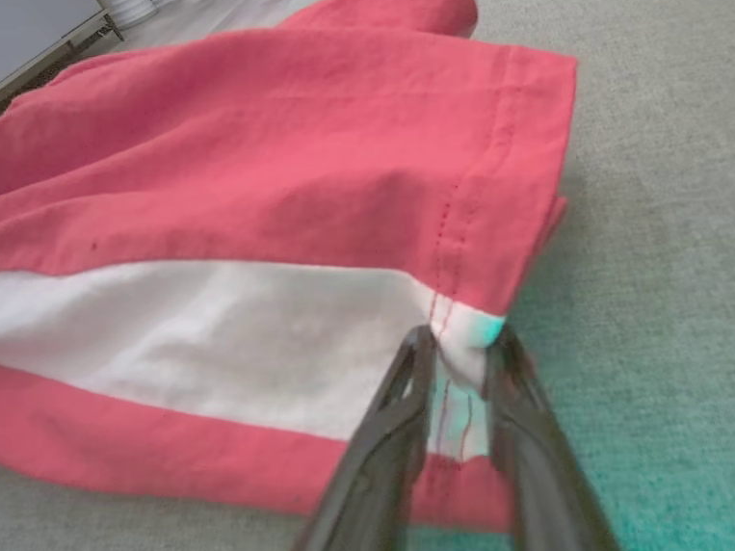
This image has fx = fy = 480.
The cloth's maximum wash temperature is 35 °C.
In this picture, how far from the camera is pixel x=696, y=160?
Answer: Estimated at 129 millimeters.
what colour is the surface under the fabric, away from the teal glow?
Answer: It's a greyish colour.
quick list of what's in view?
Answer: Striped cloth, gripper fingers, grey fabric surface, blurry items in the background.
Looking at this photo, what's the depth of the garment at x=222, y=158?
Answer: 166 millimeters or so.
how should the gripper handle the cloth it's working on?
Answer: Pinch the hemmed edge firmly and lift slowly so the fabric doesn't slip or bunch up.
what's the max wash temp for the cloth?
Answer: The max wash temperature is 35 °C.
